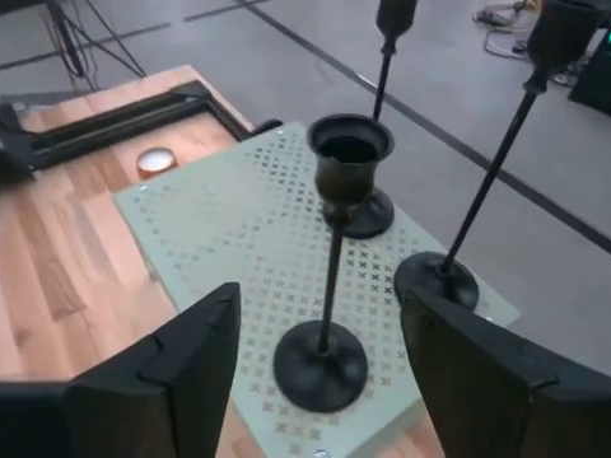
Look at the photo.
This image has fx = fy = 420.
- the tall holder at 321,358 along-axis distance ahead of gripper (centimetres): 14.1
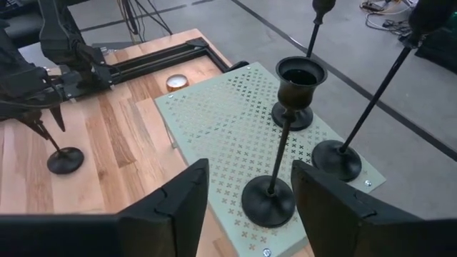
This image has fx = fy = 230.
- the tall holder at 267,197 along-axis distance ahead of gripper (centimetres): 13.9
